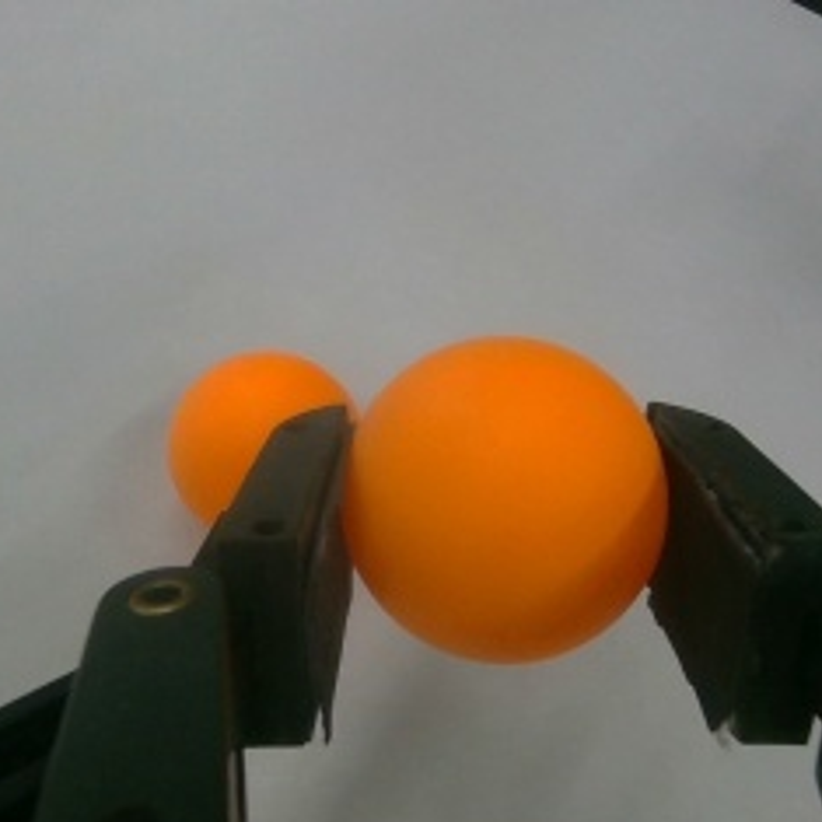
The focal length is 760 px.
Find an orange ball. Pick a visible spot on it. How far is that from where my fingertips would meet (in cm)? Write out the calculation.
Where the fingertips would meet: at (488, 470), depth: about 11.4 cm
Orange ball: at (505, 498), depth: about 7.1 cm
Forward = object depth - fingertip depth = 7.1 - 11.4 = -4.3 cm
Right of the fingertips: about -0.2 cm
Down from the fingertips: about 0.0 cm
Distance = sqrt(forward^2 + right^2 + down^2) = sqrt((-4.3)^2 + (-0.2)^2 + 0.0^2) = 4.3 cm
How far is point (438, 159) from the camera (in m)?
0.259
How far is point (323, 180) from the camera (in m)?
0.241
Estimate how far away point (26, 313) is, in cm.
19.1
